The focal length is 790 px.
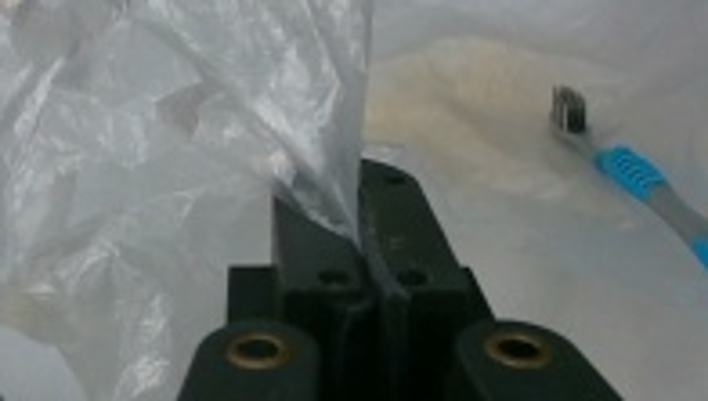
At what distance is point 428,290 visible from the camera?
0.080 m

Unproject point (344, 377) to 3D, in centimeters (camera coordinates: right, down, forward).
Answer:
(-0.1, 1.8, 8.2)

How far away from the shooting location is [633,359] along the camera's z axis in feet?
0.855

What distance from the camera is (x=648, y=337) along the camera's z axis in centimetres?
26.7

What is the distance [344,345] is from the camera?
0.269ft

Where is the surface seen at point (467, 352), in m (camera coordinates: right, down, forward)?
(0.010, 0.013, 0.072)

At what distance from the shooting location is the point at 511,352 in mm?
74

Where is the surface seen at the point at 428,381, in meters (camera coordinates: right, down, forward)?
(0.007, 0.018, 0.081)

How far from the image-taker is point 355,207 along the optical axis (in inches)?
4.19

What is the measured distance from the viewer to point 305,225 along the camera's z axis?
10.4 cm

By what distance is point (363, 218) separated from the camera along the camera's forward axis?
0.334 ft

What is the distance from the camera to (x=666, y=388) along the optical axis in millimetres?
252
